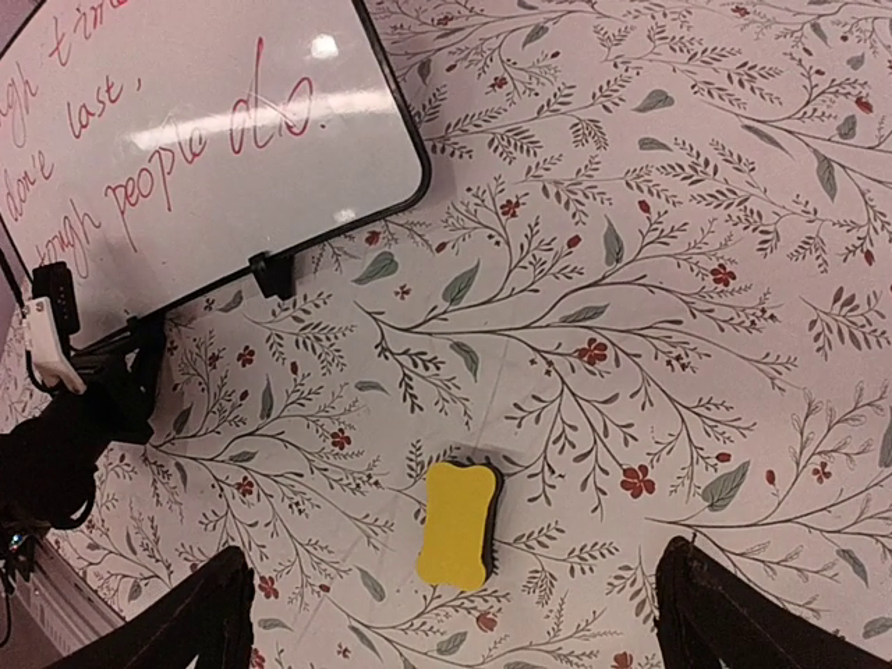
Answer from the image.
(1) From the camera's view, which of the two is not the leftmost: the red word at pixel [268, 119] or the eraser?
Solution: the eraser
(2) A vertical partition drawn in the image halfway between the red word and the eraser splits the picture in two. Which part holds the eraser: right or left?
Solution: right
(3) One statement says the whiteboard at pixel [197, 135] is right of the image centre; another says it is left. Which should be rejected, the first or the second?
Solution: the first
